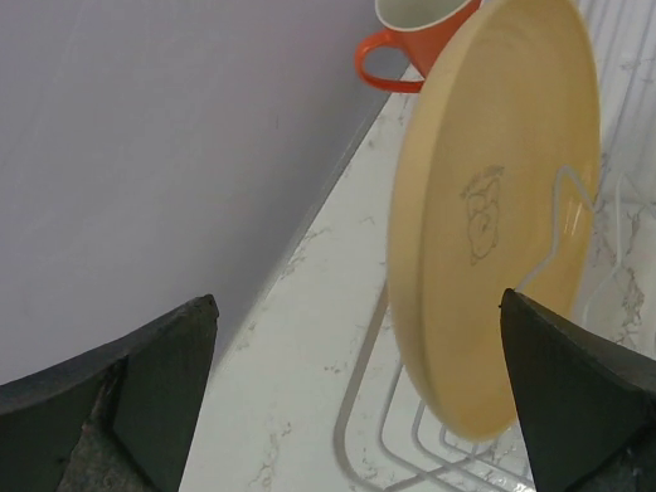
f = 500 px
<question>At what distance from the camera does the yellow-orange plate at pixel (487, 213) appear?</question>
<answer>22.4 cm</answer>
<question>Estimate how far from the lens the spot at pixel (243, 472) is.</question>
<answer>38.7 cm</answer>
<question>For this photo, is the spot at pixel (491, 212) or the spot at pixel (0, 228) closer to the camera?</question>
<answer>The spot at pixel (491, 212)</answer>
